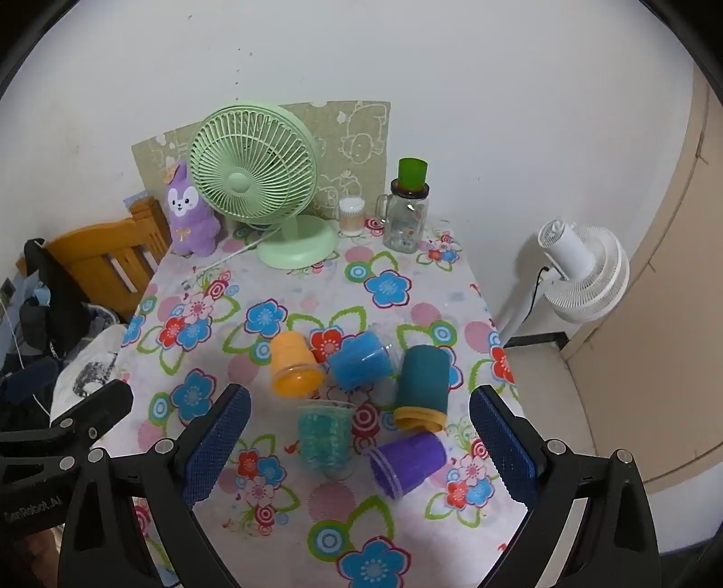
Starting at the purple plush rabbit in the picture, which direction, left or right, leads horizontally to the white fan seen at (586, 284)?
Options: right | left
right

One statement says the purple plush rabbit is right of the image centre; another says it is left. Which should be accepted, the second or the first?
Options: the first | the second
the second

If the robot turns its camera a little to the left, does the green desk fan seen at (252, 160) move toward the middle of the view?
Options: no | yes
yes

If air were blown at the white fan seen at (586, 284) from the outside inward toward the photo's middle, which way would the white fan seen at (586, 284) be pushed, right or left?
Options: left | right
left

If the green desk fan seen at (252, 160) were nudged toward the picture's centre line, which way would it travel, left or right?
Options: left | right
right

